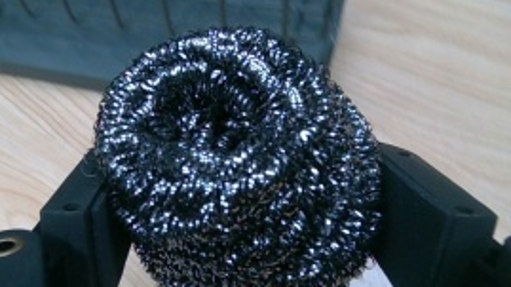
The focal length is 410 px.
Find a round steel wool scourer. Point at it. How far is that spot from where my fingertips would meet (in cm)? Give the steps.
Where the fingertips would meet: pixel (246, 179), depth ≈ 11.2 cm
Round steel wool scourer: pixel (272, 153), depth ≈ 7.1 cm
Forward = object depth - fingertip depth = 7.1 - 11.2 = -4.1 cm
Right of the fingertips ≈ 0.1 cm
Down from the fingertips ≈ -0.7 cm
Distance = sqrt(forward^2 + right^2 + down^2) = sqrt((-4.1)^2 + 0.1^2 + (-0.7)^2) = 4.2 cm
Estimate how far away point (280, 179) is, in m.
0.07
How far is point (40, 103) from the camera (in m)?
0.24
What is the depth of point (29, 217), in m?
0.20
